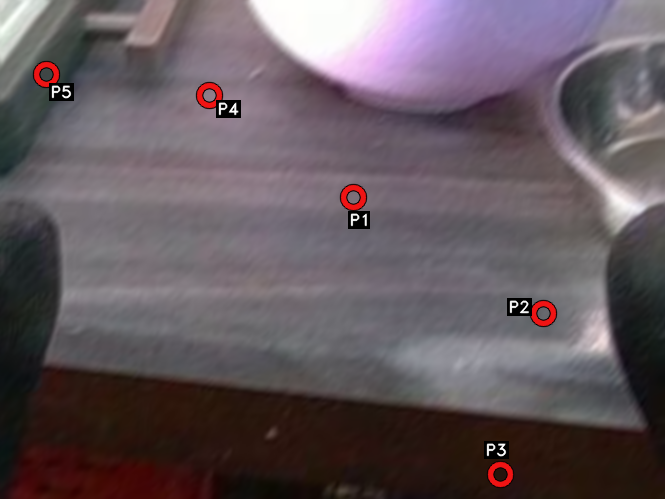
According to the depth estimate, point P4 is 32.6 centimeters from the camera.
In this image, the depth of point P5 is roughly 30.2 centimeters.
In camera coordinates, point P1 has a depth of 28.0 centimeters.
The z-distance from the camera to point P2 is 24.4 centimeters.
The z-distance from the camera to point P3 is 25.3 centimeters.
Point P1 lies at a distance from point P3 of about 8.7 centimeters.
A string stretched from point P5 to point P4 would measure 5.6 centimeters.
